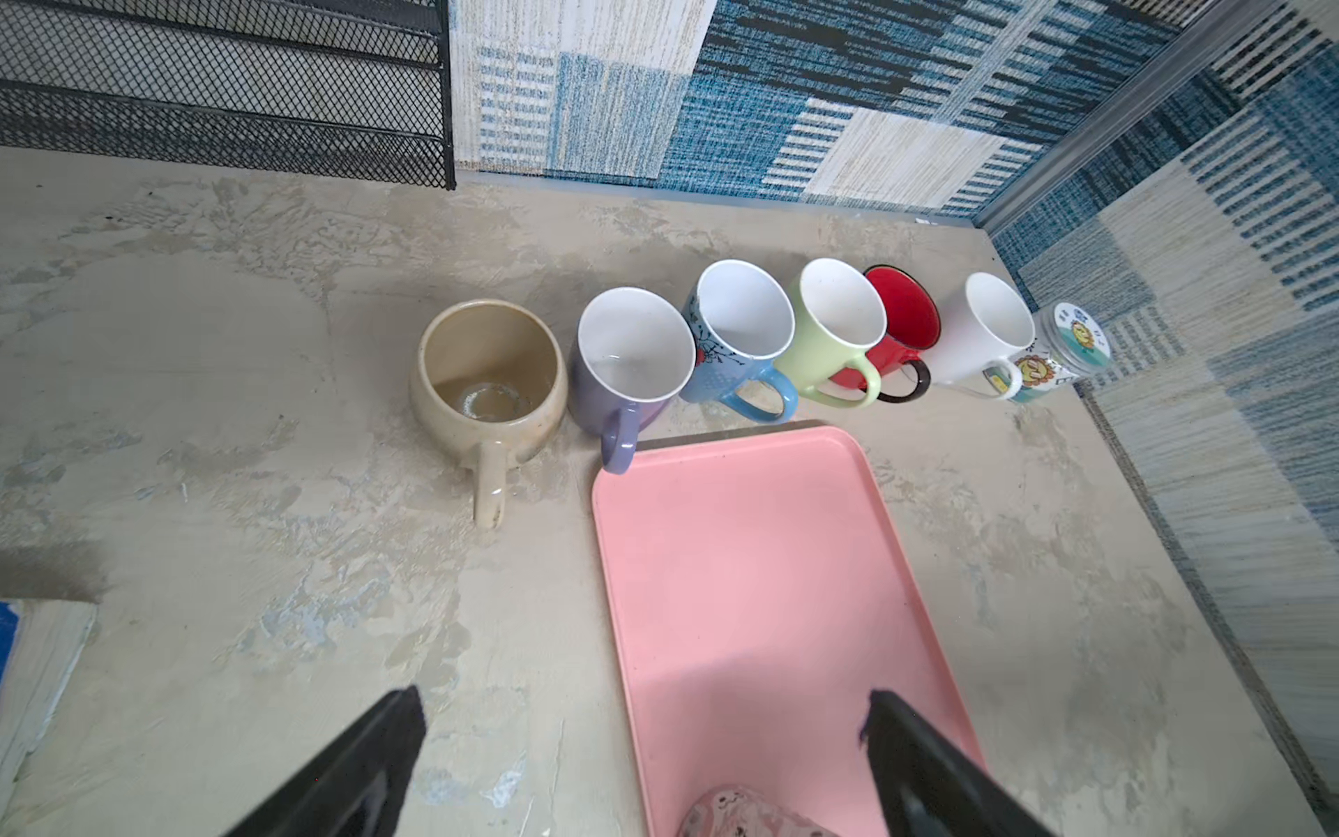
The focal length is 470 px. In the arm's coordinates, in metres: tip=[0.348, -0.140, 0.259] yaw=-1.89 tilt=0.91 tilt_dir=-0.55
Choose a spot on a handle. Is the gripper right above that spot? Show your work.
Handle: pixel (621, 425)
Going straight down, the gripper lands at: (532, 640)
Offset right in the image ≈ 0.042 m
Offset up in the image ≈ 0.124 m
Image right, in the arm's axes = (cos(yaw), sin(yaw)) = (cos(-1.89), sin(-1.89)) = (-0.314, -0.949)
Image up, in the arm's axes = (-sin(yaw), cos(yaw)) = (0.949, -0.314)
Move = offset right * image right + offset up * image up = 0.042 * (-0.314, -0.949) + 0.124 * (0.949, -0.314) = (0.104, -0.079) m
New position = tip + move = (0.348, -0.140) + (0.104, -0.079) = (0.452, -0.219) m
Length of the move = sqrt(0.104^2 + (-0.079)^2) = 0.131 m
Lined up (within 0.02 m)? 0.131 >= 0.02, so no
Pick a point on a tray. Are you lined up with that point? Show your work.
Tray: pixel (764, 600)
Going straight down, the gripper lands at: (532, 640)
Offset right in the image ≈ 0.177 m
Offset up in the image ≈ 0.024 m
Image right, in the arm's axes = (cos(yaw), sin(yaw)) = (cos(-1.89), sin(-1.89)) = (-0.314, -0.949)
Image up, in the arm's axes = (-sin(yaw), cos(yaw)) = (0.949, -0.314)
Move = offset right * image right + offset up * image up = 0.177 * (-0.314, -0.949) + 0.024 * (0.949, -0.314) = (-0.033, -0.176) m
New position = tip + move = (0.348, -0.140) + (-0.033, -0.176) = (0.315, -0.316) m
Length of the move = sqrt((-0.033)^2 + (-0.176)^2) = 0.179 m
Lined up (within 0.02 m)? 0.179 >= 0.02, so no
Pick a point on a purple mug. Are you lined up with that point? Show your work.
Purple mug: pixel (648, 353)
Going straight down, the gripper lands at: (532, 640)
Offset right in the image ≈ 0.072 m
Offset up in the image ≈ 0.197 m
Image right, in the arm's axes = (cos(yaw), sin(yaw)) = (cos(-1.89), sin(-1.89)) = (-0.314, -0.949)
Image up, in the arm's axes = (-sin(yaw), cos(yaw)) = (0.949, -0.314)
Move = offset right * image right + offset up * image up = 0.072 * (-0.314, -0.949) + 0.197 * (0.949, -0.314) = (0.164, -0.130) m
New position = tip + move = (0.348, -0.140) + (0.164, -0.130) = (0.512, -0.270) m
Length of the move = sqrt(0.164^2 + (-0.130)^2) = 0.209 m
Lined up (within 0.02 m)? 0.209 >= 0.02, so no
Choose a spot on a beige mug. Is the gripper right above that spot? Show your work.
Beige mug: pixel (490, 373)
Going straight down, the gripper lands at: (532, 640)
Offset right in the image ≈ -0.047 m
Offset up in the image ≈ 0.175 m
Image right, in the arm's axes = (cos(yaw), sin(yaw)) = (cos(-1.89), sin(-1.89)) = (-0.314, -0.949)
Image up, in the arm's axes = (-sin(yaw), cos(yaw)) = (0.949, -0.314)
Move = offset right * image right + offset up * image up = -0.047 * (-0.314, -0.949) + 0.175 * (0.949, -0.314) = (0.181, -0.010) m
New position = tip + move = (0.348, -0.140) + (0.181, -0.010) = (0.529, -0.150) m
Length of the move = sqrt(0.181^2 + (-0.010)^2) = 0.181 m
Lined up (within 0.02 m)? 0.181 >= 0.02, so no
